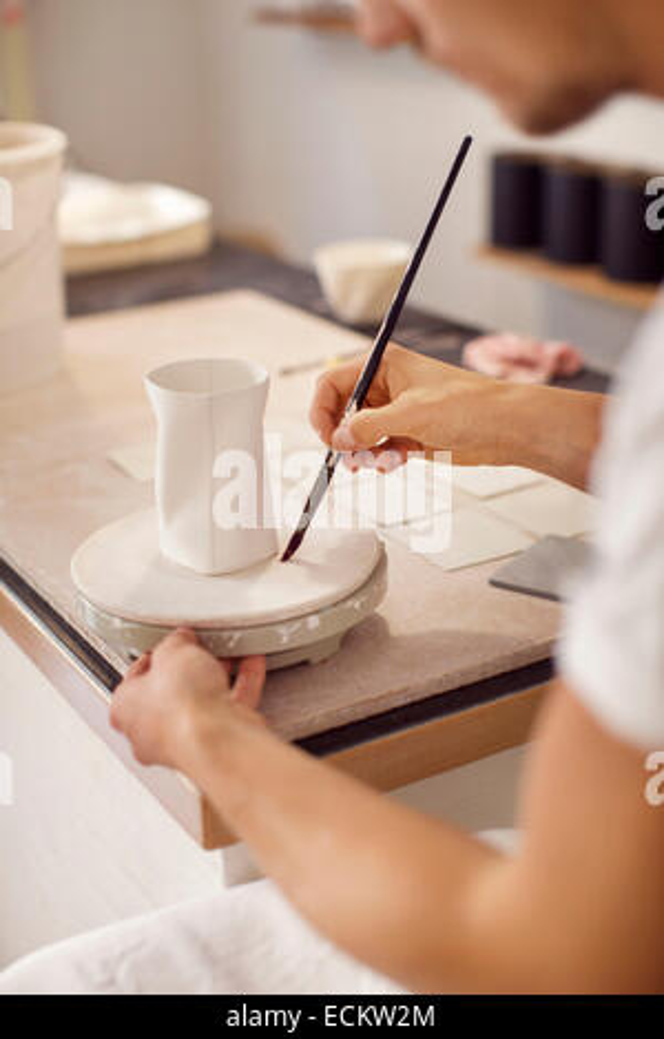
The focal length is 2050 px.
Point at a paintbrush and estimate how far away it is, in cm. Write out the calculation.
Location: (375, 354)
Edge pixels: (286, 562), (468, 138)
Apparent size = sqrt((468 - 286)**2 + (562 - 138)**2) = 461 px
Actual size ~ 26.5 cm
Distance = focal length * actual size / apparent size = 2050 * 26.5 / 461 = 117.8 cm
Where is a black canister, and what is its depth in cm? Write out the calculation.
Location: (572, 213)
Edge pixels: (569, 160), (572, 261)
Apparent size = sqrt((572 - 569)**2 + (261 - 160)**2) = 101 px
Actual size ~ 12.4 cm
Distance = focal length * actual size / apparent size = 2050 * 12.4 / 101 = 251.7 cm
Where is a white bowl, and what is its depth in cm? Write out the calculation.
Location: (361, 277)
Edge pixels: (328, 301), (406, 242)
Apparent size = sqrt((406 - 328)**2 + (301 - 242)**2) = 98 px
Actual size ~ 8.1 cm
Distance = focal length * actual size / apparent size = 2050 * 8.1 / 98 = 169.4 cm
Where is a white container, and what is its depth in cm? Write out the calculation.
Location: (213, 465)
Edge pixels: (204, 359), (220, 573)
Apparent size = sqrt((220 - 204)**2 + (573 - 359)**2) = 215 px
Actual size ~ 11.3 cm
Distance = focal length * actual size / apparent size = 2050 * 11.3 / 215 = 107.7 cm
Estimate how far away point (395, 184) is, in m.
3.147
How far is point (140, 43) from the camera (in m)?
3.502
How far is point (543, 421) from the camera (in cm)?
117.1
